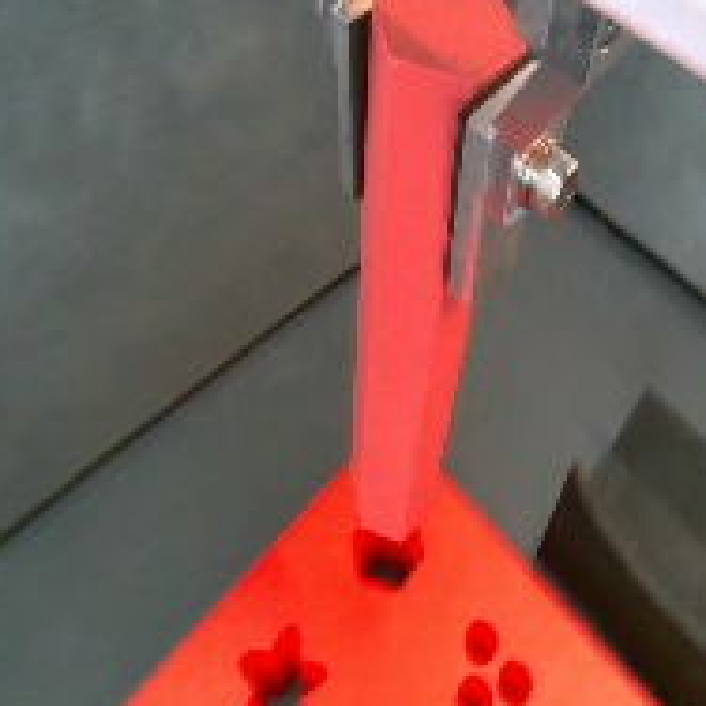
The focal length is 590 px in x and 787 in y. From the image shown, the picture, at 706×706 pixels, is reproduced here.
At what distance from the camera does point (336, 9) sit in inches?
4.75

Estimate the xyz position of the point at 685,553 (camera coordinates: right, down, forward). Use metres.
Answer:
(0.199, 0.091, 0.341)

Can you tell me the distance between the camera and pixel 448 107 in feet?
0.40

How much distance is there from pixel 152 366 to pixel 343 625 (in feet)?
0.62

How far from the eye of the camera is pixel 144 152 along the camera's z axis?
383 millimetres

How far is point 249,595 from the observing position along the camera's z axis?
0.29m

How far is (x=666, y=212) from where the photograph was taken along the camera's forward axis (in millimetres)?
456

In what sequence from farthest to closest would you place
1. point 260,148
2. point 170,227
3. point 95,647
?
point 260,148 → point 170,227 → point 95,647

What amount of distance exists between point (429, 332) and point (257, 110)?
0.29 m

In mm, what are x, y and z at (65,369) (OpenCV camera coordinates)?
(-175, 8, 367)

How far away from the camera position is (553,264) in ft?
1.54

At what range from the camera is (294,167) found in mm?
431

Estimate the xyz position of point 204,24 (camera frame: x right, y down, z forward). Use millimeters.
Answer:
(-100, -167, 398)

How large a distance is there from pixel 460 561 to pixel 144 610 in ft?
0.58

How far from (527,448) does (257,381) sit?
0.19 m

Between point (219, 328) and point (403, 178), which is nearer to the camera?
point (403, 178)

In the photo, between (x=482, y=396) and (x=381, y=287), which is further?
(x=482, y=396)

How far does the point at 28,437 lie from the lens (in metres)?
0.36

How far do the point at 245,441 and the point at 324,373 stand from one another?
0.214ft

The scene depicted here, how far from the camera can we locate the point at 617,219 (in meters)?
0.48

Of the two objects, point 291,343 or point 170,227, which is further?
point 291,343

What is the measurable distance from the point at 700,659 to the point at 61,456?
360 mm

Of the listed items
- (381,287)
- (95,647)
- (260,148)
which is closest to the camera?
(381,287)
